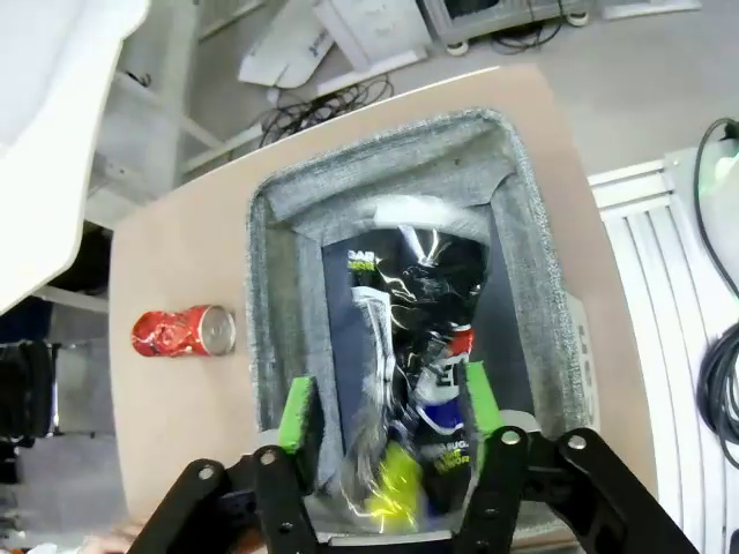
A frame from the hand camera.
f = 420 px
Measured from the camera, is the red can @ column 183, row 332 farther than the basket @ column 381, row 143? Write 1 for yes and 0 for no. 1
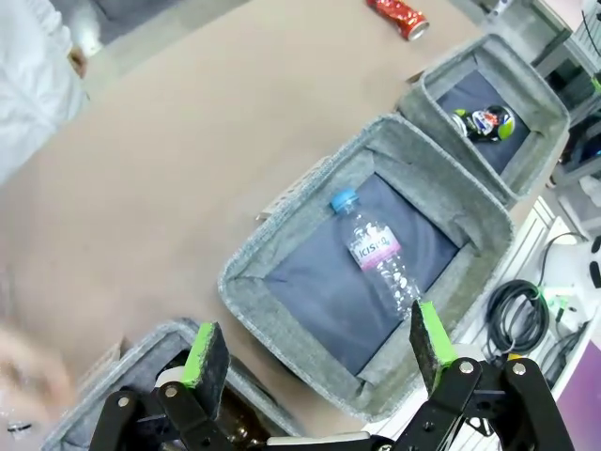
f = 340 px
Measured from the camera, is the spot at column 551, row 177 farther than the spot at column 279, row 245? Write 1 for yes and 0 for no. 1
